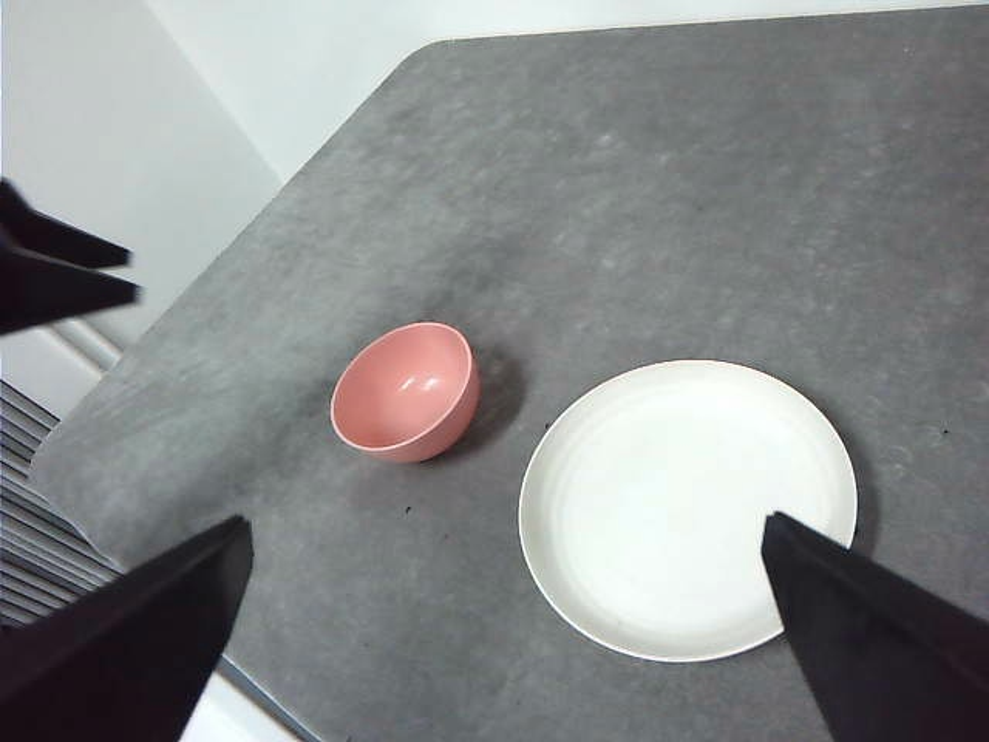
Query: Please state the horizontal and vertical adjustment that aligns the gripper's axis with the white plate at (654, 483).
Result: right: 97 millimeters / down: 164 millimeters
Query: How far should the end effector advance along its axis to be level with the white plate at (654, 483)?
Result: 296 millimeters
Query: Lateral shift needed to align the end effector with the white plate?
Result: right: 97 millimeters
